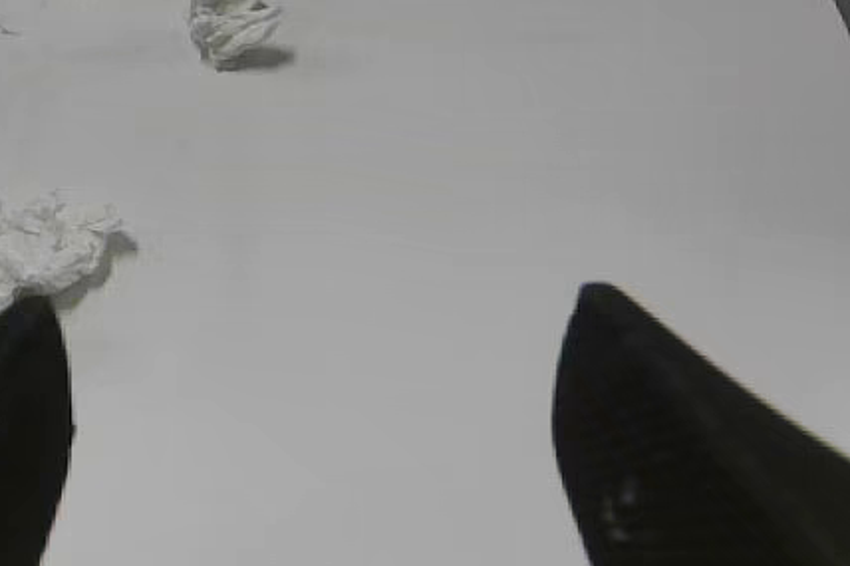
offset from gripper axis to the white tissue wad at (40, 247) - left: 10.1 cm, down: 10.6 cm
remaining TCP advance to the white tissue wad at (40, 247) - 22.4 cm
